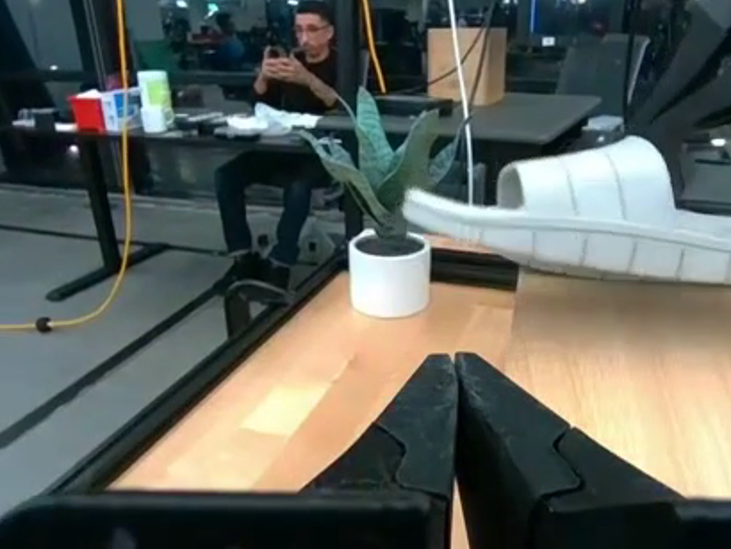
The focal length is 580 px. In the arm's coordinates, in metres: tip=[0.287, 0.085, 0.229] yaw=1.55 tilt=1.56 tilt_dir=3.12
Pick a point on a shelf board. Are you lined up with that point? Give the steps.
Shelf board: at (681, 373)
Spot straight below the gripper: below the picture
Gap right in the picture ~ 0.133 m
Gap up in the picture ~ 0.160 m
Picture right, in the arm's axes = (cos(yaw), sin(yaw)) = (cos(1.55), sin(1.55)) = (0.021, 1.000)
Picture up, in the arm's axes = (-sin(yaw), cos(yaw)) = (-1.000, 0.021)
Move = gap right * picture right + gap up * picture up = 0.133 * (0.021, 1.000) + 0.160 * (-1.000, 0.021) = (-0.157, 0.136) m
New position = tip + move = (0.287, 0.085) + (-0.157, 0.136) = (0.130, 0.221) m
Distance to move = sqrt((-0.157)**2 + 0.136**2) = 0.208 m
Lined up (within 0.02 m)? 0.208 >= 0.02, so no
